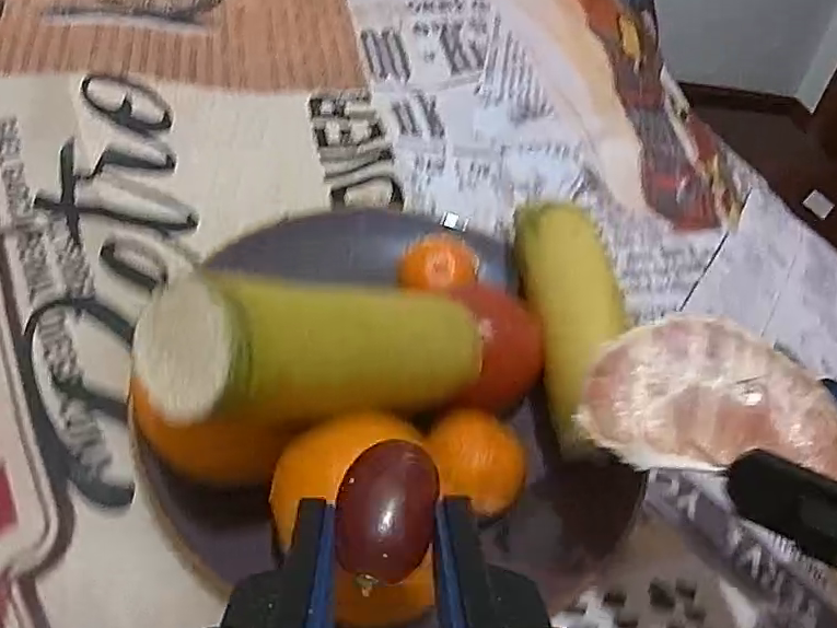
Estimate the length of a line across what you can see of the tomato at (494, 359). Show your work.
Physical size ~ 4.7 cm
Edges: (488, 283), (499, 412)
Apparent size = sqrt((499 - 488)**2 + (412 - 283)**2) = 129 px
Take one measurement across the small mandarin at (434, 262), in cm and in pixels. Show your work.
Physical size ~ 3.3 cm
Edges: (399, 262), (479, 262)
Apparent size = 479 - 399 = 80 px
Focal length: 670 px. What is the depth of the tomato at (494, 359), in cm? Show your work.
Distance = focal length * physical size / apparent size = 670 * 4.7 / 129 = 24.4 cm
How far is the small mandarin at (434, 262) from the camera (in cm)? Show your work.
Distance = focal length * physical size / apparent size = 670 * 3.3 / 80 = 27.6 cm
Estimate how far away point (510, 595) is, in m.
0.09
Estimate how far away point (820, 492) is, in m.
0.12
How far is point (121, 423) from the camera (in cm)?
22.9
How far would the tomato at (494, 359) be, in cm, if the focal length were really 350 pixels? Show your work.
Distance = focal length * physical size / apparent size = 350 * 4.7 / 129 = 12.8 cm
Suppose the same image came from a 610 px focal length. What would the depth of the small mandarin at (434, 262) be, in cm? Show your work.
Distance = focal length * physical size / apparent size = 610 * 3.3 / 80 = 25.2 cm
